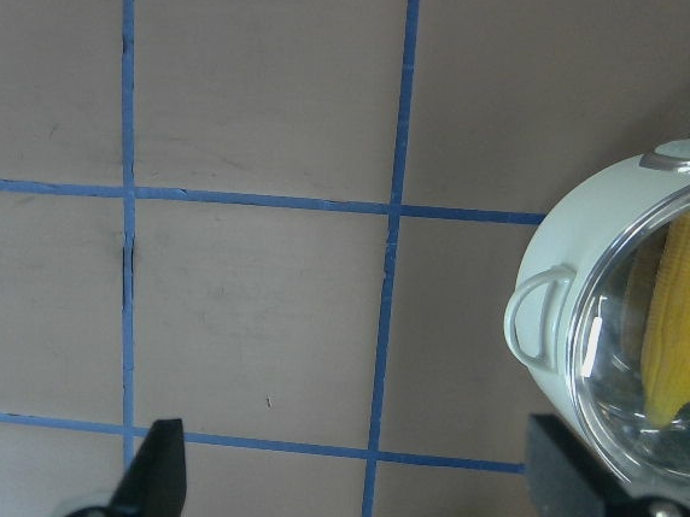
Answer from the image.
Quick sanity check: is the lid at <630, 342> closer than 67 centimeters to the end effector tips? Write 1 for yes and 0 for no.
1
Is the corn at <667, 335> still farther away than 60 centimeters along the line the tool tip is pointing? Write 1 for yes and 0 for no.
0
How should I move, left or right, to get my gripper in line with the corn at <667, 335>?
right
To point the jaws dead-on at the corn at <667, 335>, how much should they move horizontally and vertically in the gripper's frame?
right 25.8 centimeters, down 4.9 centimeters
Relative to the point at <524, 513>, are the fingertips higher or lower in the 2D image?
higher
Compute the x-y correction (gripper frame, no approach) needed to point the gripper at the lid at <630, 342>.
right 24.2 centimeters, down 6.1 centimeters
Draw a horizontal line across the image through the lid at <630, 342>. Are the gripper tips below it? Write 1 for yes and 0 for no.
1
